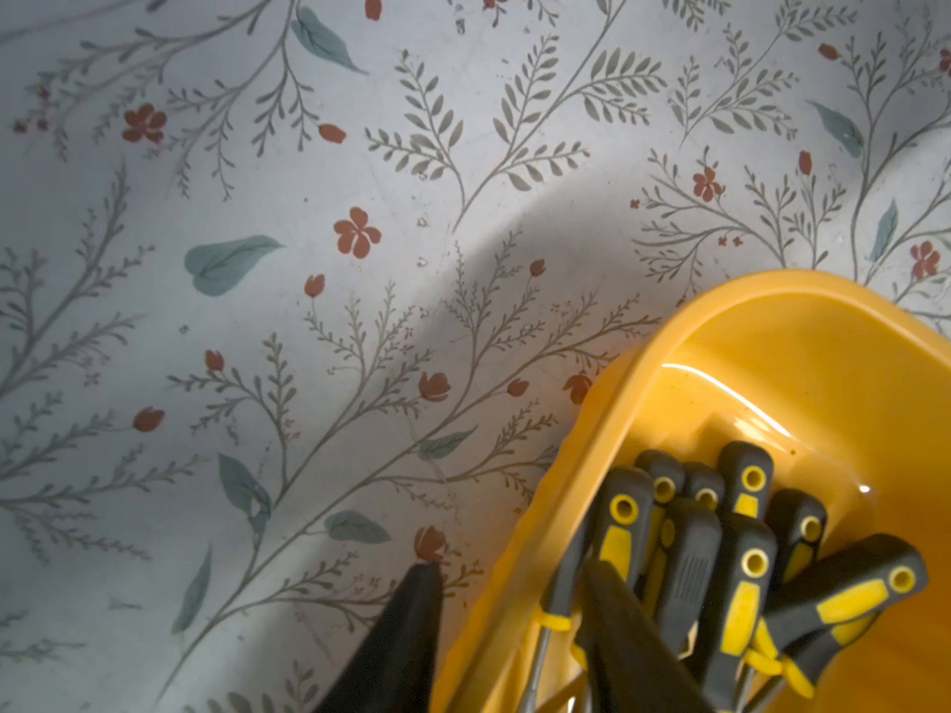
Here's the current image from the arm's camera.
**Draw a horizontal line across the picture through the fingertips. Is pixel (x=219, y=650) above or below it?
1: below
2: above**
1: below

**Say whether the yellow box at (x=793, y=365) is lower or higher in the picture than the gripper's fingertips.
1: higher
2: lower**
1: higher

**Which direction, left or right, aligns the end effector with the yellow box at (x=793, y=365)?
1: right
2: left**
1: right

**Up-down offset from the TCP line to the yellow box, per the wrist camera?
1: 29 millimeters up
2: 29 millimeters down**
1: 29 millimeters up

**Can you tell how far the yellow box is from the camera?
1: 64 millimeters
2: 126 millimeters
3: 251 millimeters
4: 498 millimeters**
2: 126 millimeters

